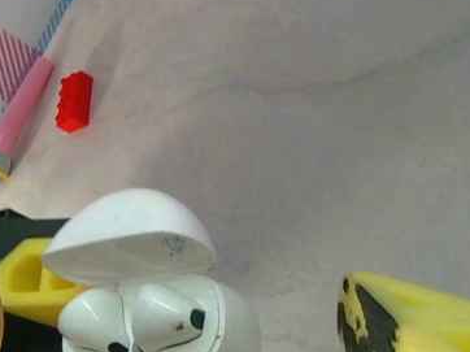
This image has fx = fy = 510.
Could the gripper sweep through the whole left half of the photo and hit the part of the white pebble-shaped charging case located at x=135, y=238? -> yes
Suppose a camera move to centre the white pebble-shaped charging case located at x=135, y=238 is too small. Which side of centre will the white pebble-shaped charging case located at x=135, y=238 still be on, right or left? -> left
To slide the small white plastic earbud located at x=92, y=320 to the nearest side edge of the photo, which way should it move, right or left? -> left
